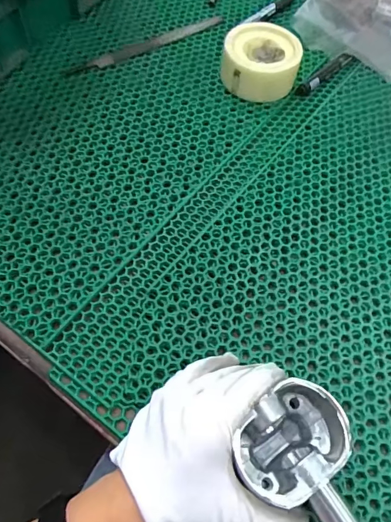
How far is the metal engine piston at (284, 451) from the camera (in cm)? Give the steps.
Edges: (244, 485), (336, 400)
True size across the view ≈ 9.4 cm
Apparent size = √((336 − 244)² + (485 − 400)²) = 125 px
Focal length ≈ 410 px
Distance = focal length × true size ÷ apparent size = 410 × 9.4 ÷ 125 = 30.8 cm
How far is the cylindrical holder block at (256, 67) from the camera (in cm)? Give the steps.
Edges: (220, 59), (302, 59)
True size across the view ≈ 10.3 cm
Apparent size = 302 − 220 = 82 px
Distance = focal length × true size ÷ apparent size = 410 × 10.3 ÷ 82 = 51.5 cm
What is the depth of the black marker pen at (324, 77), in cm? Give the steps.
Edges: (296, 95), (349, 55)
True size across the view ≈ 8.8 cm
Apparent size = √((349 − 296)² + (95 − 55)²) = 66 px
Distance = focal length × true size ÷ apparent size = 410 × 8.8 ÷ 66 = 54.7 cm
